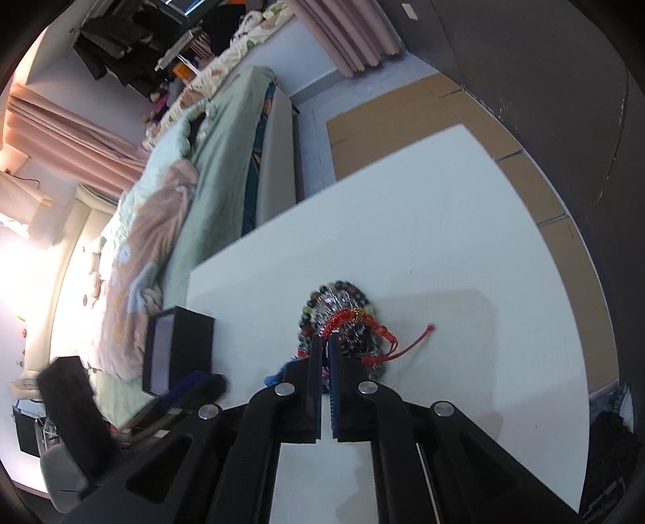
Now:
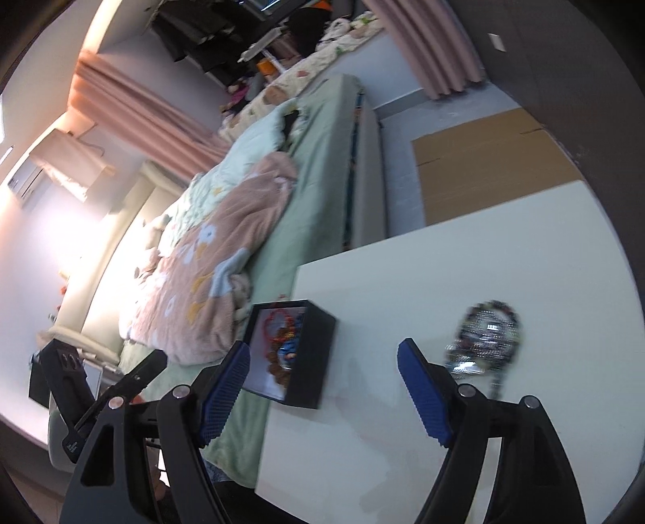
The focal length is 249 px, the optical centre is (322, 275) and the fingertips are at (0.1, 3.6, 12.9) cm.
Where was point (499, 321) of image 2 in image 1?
[337, 301]
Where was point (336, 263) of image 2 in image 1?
[218, 264]
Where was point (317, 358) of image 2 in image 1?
[196, 360]
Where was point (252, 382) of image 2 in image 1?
[160, 388]
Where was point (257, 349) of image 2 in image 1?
[157, 358]
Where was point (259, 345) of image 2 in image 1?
[158, 354]
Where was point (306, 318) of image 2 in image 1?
[175, 325]
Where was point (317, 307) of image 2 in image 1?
[190, 311]
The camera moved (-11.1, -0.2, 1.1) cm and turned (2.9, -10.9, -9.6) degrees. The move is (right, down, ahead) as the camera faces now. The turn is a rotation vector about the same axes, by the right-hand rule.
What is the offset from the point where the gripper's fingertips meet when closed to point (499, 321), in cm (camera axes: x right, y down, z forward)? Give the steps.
Same point in image 1: (337, 301)
Lens distortion: too large to triangulate
Depth by eye ~ 18.1 cm
Right of the camera ~ 16.0 cm
Down from the camera ~ 4.1 cm
Offset = (right, down, depth) - fingertips = (16.0, 4.1, 18.1) - (0.1, 3.6, 12.9) = (15.9, 0.5, 5.2) cm
Between the fingers? no
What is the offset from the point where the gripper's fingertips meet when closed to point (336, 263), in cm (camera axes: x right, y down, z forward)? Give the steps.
Same point in image 1: (218, 264)
Lens distortion: too large to triangulate
Depth by eye ~ 36.2 cm
Right of the camera = (x - centre x) * depth / focal length = (336 - 322) * 36.2 / 249 = 2.0 cm
Down from the camera = (y - centre y) * depth / focal length = (263 - 275) * 36.2 / 249 = -1.7 cm
Offset = (right, down, depth) - fingertips = (2.0, -1.7, 36.2) - (0.1, 3.6, 12.9) = (1.9, -5.3, 23.3) cm
Between the fingers? no
